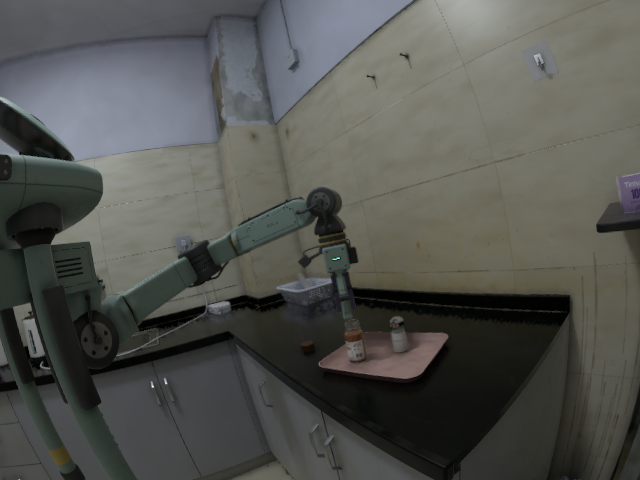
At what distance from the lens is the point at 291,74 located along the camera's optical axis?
148.4 cm

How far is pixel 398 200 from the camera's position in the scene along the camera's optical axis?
1063 mm

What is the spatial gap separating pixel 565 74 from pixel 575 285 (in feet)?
1.694

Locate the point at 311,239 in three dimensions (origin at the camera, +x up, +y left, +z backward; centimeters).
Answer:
(0.3, 4.6, -164.2)

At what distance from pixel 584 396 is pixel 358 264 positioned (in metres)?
1.024

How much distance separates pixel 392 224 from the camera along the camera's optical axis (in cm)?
111.1

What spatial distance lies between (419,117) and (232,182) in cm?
111.4

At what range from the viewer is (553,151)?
22.45 inches

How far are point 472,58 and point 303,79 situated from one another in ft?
3.046

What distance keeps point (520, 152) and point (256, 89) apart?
1552 mm

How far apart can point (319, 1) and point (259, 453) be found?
7.167ft

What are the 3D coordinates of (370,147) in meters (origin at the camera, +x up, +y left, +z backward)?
(0.355, -0.194, -1.127)

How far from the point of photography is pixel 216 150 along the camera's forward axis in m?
1.798

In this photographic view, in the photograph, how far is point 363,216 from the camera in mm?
1244

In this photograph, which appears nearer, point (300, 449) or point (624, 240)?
point (624, 240)

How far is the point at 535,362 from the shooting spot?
1.461 feet

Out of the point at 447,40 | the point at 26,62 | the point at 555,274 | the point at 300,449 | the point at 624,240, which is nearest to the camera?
the point at 624,240

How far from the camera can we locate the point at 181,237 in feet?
5.336

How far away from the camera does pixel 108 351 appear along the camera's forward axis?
44.7 cm

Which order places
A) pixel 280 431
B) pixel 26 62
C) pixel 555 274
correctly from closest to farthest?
1. pixel 555 274
2. pixel 280 431
3. pixel 26 62

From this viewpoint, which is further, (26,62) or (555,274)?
(26,62)

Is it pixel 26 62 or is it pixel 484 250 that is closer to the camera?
pixel 484 250

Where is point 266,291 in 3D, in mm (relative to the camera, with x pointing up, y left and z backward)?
(-280, 291, -1634)
